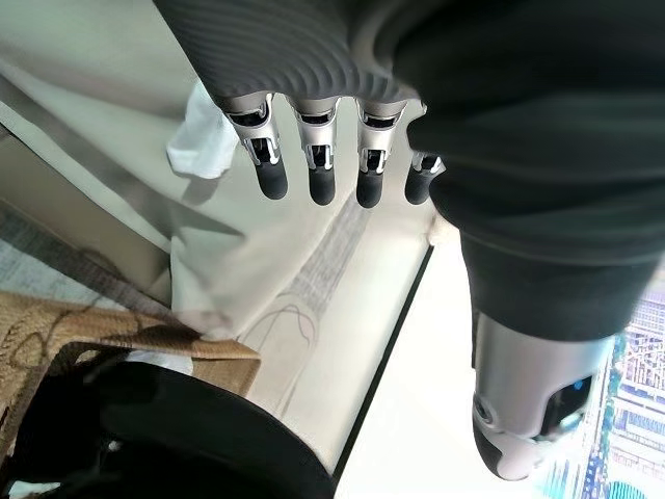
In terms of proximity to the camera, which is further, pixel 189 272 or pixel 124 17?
pixel 189 272

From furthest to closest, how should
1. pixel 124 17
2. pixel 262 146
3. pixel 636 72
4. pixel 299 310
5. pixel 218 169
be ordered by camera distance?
pixel 299 310 → pixel 218 169 → pixel 124 17 → pixel 262 146 → pixel 636 72

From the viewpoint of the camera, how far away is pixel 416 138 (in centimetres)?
6.3

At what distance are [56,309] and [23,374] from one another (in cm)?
9.4

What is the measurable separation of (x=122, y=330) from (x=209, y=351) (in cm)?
12.9

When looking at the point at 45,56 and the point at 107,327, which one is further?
the point at 107,327

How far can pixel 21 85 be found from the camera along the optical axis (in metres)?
0.234

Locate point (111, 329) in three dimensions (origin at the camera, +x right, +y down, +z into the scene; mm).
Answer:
(-304, 79, 434)

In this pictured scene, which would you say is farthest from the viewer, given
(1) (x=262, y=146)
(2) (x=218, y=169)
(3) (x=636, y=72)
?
(2) (x=218, y=169)

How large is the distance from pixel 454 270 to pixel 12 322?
2276mm

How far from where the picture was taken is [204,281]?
430 millimetres

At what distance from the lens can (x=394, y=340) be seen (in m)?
2.183

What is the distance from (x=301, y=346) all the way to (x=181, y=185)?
0.960 metres

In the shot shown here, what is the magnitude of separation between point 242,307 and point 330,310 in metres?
0.839

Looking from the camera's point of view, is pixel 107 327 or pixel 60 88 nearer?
pixel 60 88

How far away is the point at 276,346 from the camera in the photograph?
1.065 m

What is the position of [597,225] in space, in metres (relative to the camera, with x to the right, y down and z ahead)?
(0.036, -0.006, 0.045)

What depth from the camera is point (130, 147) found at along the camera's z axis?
0.277m

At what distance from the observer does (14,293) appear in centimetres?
46.1

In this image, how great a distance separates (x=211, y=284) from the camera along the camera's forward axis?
43.7 cm

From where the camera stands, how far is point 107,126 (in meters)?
0.264

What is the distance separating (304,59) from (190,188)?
27.6 cm

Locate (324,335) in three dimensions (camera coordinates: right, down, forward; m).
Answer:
(-0.062, 0.273, 1.341)
